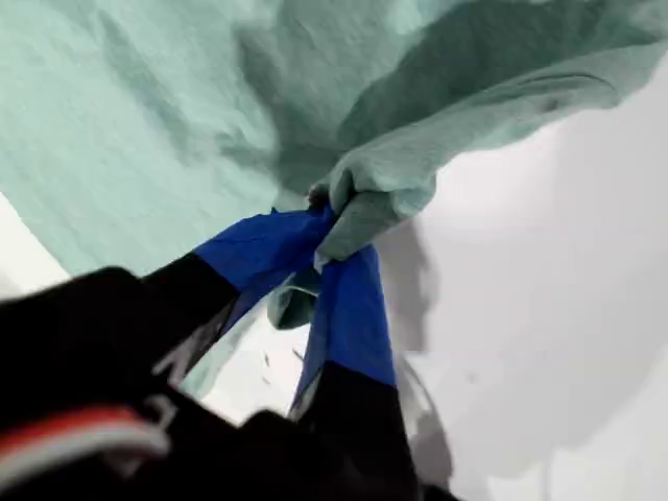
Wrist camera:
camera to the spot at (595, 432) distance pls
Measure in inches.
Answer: Approximately 11.5 in
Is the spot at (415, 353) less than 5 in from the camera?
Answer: No
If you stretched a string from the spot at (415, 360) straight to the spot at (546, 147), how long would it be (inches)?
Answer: Approximately 5.5 in
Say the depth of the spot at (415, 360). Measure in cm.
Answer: Approximately 29.9 cm
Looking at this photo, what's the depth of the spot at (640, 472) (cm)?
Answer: Approximately 29.8 cm
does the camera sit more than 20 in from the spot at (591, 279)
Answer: No
